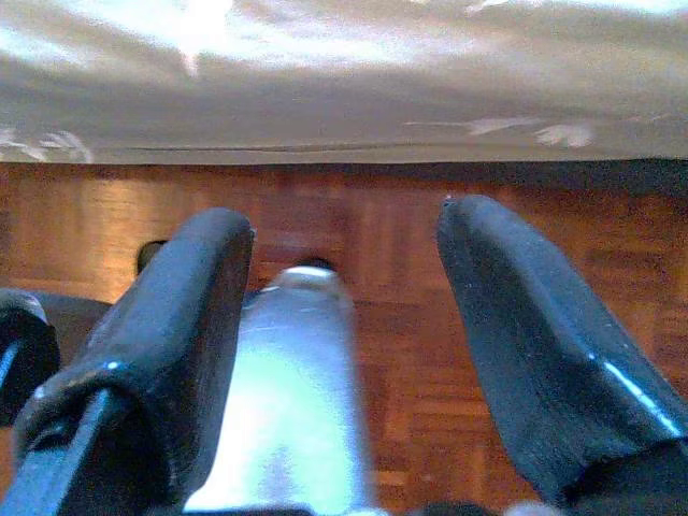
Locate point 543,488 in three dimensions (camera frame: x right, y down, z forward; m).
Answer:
(0.031, 0.035, 0.064)

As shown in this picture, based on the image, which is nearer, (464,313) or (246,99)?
(464,313)

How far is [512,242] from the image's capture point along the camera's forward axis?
0.071 metres

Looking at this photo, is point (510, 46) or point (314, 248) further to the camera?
point (314, 248)

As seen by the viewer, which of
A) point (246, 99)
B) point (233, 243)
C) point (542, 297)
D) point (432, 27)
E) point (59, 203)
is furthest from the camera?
point (59, 203)

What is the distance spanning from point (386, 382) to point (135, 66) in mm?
586

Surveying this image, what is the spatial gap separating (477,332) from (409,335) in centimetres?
63.1

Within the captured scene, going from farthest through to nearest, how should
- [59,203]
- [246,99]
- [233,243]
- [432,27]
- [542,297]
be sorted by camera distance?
[59,203], [246,99], [432,27], [233,243], [542,297]

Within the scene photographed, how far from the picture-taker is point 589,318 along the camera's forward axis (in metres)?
0.058

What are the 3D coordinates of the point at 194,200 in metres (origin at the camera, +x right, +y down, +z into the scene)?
(-0.223, -0.083, 0.650)

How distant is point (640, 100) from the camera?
302mm

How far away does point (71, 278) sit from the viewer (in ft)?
2.185

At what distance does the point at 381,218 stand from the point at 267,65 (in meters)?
0.422

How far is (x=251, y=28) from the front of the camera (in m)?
0.247

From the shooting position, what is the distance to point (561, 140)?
37.8cm

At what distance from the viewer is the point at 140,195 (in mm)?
648

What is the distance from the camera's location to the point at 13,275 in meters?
0.665

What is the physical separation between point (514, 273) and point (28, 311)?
1.173ft

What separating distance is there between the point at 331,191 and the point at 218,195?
0.172 metres

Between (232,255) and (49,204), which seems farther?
(49,204)

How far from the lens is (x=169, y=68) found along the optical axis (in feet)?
0.877

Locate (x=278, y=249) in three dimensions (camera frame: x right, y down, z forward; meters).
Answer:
(-0.096, -0.007, 0.667)

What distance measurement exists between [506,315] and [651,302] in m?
0.843
